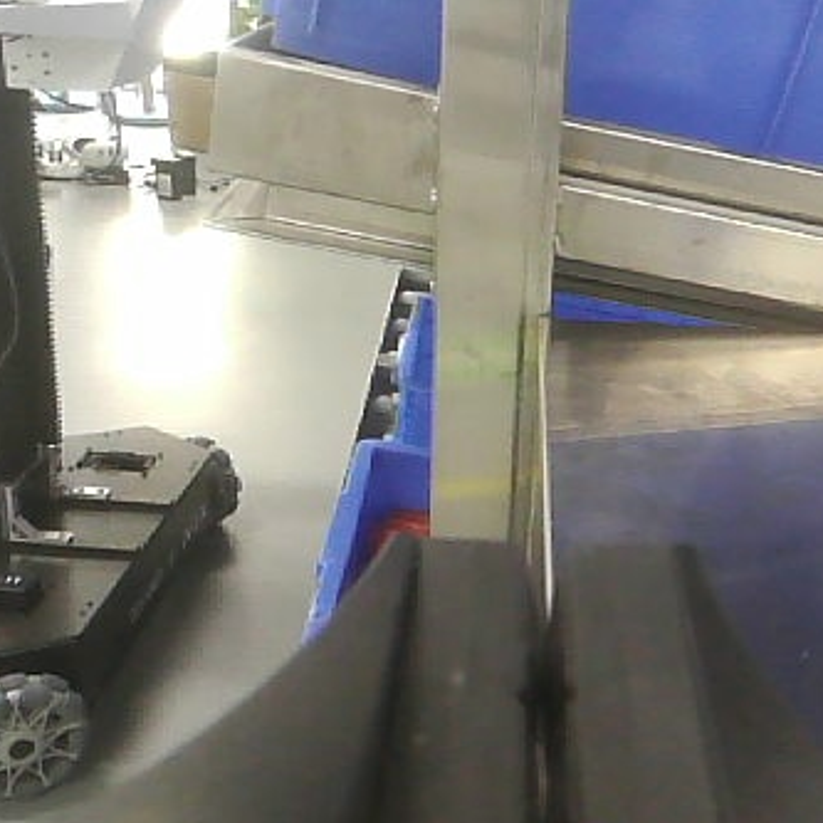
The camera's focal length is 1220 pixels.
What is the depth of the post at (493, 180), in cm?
63.6
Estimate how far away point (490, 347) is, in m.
0.660
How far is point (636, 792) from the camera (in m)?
0.076
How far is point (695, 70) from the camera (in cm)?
73.2
